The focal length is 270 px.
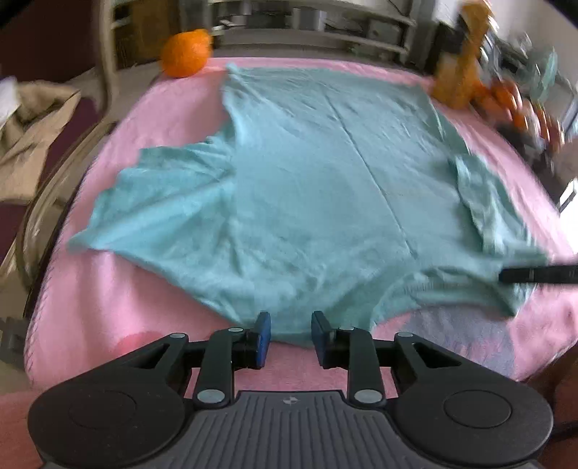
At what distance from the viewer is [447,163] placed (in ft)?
0.953

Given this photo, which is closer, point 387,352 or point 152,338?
point 387,352

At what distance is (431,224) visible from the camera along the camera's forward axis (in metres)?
0.226

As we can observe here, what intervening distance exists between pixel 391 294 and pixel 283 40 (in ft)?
7.975

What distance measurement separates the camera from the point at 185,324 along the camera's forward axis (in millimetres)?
161

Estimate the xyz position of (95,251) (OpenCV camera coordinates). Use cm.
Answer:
(-16.6, -0.3, 18.3)

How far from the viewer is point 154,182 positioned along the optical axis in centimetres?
21.0

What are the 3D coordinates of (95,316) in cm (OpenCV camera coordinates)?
(-14.3, 4.5, 15.4)

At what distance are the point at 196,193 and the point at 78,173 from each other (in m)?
0.199

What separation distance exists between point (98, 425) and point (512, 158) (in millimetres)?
603

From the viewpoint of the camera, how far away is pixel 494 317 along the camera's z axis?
17.8cm

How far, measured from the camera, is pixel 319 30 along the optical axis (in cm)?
156.1

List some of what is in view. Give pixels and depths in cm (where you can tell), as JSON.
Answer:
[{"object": "pink blanket", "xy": [108, 310], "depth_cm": 15.8}, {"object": "teal shirt", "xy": [307, 188], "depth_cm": 23.4}, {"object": "chair", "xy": [72, 144], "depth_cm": 24.7}, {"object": "juice bottle", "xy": [458, 68], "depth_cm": 35.3}, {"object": "orange", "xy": [185, 53], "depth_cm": 34.4}, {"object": "tan garment", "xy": [32, 126]}]

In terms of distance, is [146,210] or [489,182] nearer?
[146,210]

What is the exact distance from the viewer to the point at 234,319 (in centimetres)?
16.3

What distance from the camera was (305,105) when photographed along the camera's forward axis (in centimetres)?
33.2

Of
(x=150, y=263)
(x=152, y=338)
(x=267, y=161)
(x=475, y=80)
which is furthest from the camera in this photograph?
(x=475, y=80)

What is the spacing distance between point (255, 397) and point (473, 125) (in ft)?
1.897
